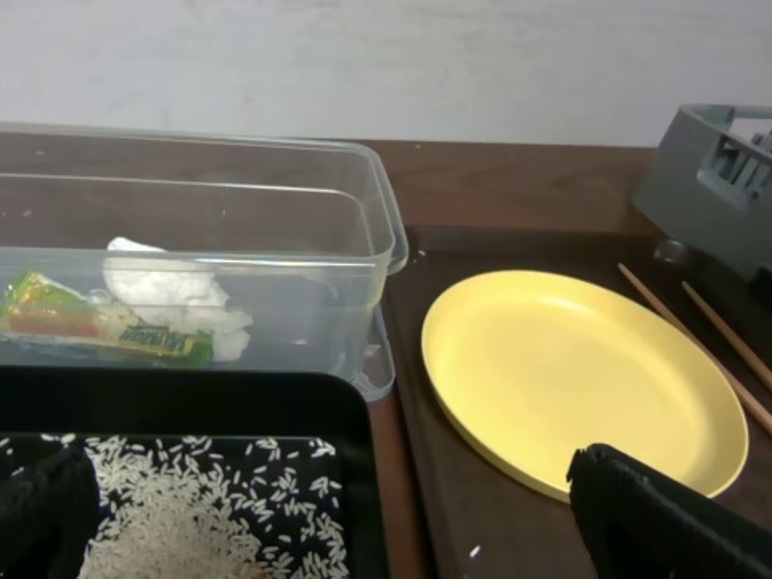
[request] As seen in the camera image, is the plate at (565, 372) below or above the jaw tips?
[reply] Above.
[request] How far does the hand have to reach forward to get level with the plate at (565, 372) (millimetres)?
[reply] Approximately 202 millimetres.
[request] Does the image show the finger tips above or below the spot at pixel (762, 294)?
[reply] Below.
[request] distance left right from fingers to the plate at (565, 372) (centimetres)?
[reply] 14.8 centimetres to the right.
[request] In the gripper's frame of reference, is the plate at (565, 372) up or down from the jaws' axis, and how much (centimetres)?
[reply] 11.9 centimetres down.
